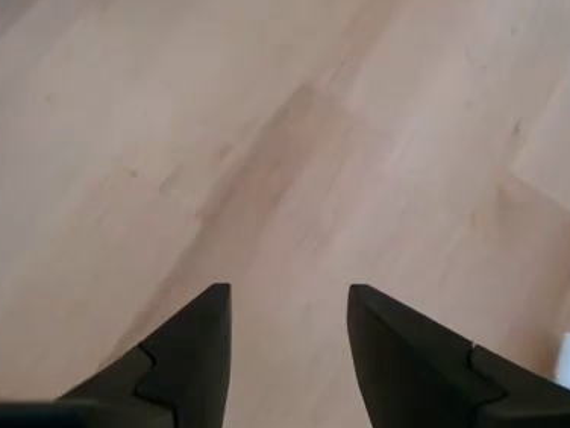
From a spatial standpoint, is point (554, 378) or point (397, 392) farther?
point (554, 378)

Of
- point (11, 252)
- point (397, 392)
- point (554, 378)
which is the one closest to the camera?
point (397, 392)

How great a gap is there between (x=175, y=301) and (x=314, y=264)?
0.181 ft

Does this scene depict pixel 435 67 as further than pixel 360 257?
Yes

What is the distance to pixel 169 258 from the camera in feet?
0.600

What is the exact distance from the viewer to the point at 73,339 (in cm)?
17.1

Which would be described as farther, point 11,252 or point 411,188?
point 411,188

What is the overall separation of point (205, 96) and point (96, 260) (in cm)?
7.8

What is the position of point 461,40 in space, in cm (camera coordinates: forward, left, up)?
(22.6, -7.8, 7.7)

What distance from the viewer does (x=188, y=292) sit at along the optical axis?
182 mm

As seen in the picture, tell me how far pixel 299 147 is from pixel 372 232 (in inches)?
1.77

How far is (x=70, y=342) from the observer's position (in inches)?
6.71

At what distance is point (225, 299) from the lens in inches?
3.82

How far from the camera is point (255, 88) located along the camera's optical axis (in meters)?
0.204

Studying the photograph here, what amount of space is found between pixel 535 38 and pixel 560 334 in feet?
0.431

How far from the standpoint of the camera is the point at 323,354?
0.186 m

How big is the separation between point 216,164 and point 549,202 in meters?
0.142

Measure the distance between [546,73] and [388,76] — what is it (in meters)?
0.074

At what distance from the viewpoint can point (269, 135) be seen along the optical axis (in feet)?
0.658

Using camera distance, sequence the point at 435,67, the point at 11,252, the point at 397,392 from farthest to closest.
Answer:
the point at 435,67
the point at 11,252
the point at 397,392

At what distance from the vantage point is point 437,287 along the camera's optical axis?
0.199m

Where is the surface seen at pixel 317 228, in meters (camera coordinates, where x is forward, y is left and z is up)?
(0.196, -0.012, -0.006)

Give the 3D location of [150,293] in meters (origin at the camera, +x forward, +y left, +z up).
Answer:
(0.179, 0.050, -0.030)
